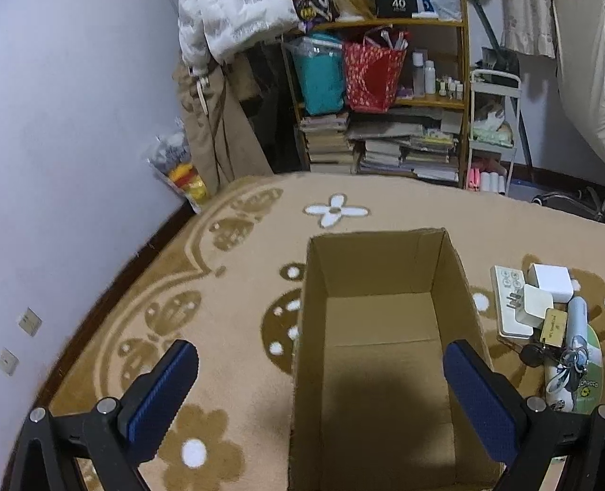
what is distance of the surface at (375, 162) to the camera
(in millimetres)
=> 1163
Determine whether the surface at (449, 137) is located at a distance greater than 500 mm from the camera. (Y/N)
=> Y
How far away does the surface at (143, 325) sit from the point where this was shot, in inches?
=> 16.0
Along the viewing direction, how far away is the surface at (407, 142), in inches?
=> 41.7
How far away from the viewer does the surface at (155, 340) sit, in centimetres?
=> 37.7
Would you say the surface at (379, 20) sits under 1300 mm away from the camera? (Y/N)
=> Y
